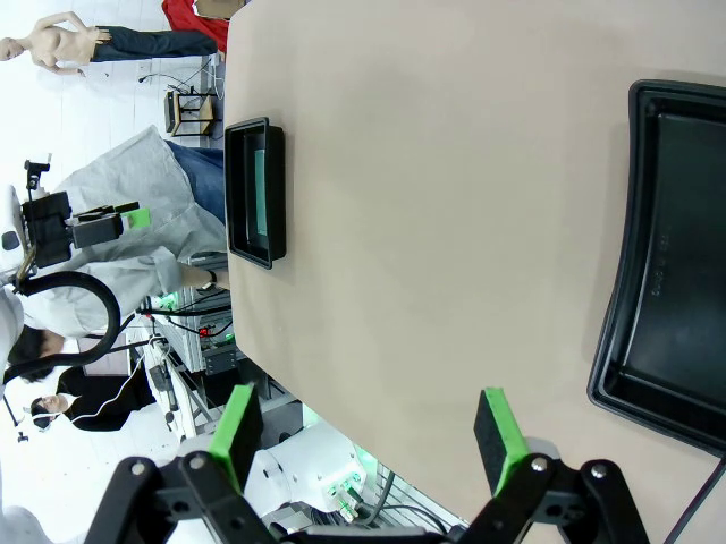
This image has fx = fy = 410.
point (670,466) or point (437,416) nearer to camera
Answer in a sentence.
Pretty sure it's point (670,466).
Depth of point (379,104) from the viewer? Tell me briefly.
Roughly 35.0 centimeters.
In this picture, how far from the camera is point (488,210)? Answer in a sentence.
I'd estimate 28.8 centimeters.
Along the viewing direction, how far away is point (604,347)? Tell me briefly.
20.5 centimeters, roughly.
